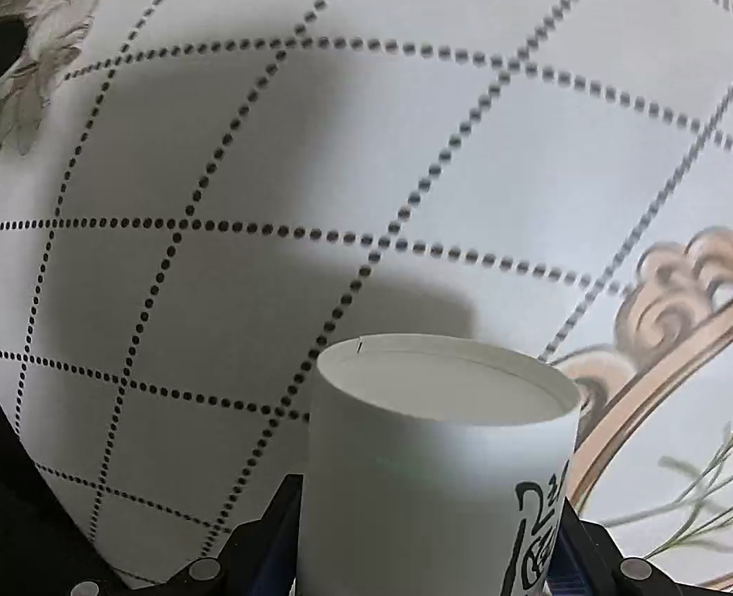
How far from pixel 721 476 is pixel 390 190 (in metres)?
0.130

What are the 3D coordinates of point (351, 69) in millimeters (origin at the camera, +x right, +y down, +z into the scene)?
(-5, -52, 89)

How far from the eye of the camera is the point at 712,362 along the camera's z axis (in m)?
0.088

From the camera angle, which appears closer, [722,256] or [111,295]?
[722,256]

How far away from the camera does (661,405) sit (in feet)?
0.306

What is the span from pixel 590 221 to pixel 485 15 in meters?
0.054

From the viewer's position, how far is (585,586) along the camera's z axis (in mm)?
62

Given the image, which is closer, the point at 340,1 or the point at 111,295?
the point at 340,1

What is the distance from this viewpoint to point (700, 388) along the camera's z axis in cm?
9.0

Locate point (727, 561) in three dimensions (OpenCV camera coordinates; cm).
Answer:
(13.7, 9.5, 9.8)

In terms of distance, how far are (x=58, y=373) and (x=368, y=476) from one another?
0.399 feet

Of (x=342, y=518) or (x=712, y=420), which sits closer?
(x=342, y=518)

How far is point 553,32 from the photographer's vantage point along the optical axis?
3.11 inches

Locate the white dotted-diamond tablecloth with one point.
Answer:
[251, 173]

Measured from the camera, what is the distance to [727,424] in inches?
3.54

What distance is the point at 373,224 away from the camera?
9.7cm

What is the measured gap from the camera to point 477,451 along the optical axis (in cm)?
6.1
